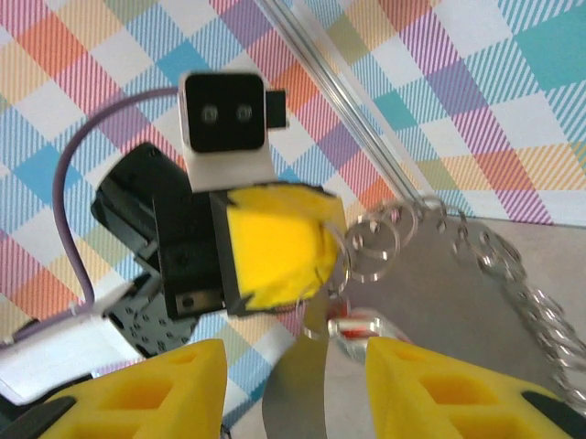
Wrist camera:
Find which of pixel x=55, y=412 and pixel x=428, y=197 lies farther from the camera. Answer in a sentence.

Pixel x=428, y=197, it's more distant.

Camera distance of pixel x=92, y=250? Answer in a sentence.

I'd say 73.5 centimetres.

30 centimetres — is pixel x=422, y=29 closer than that to the camera?

no

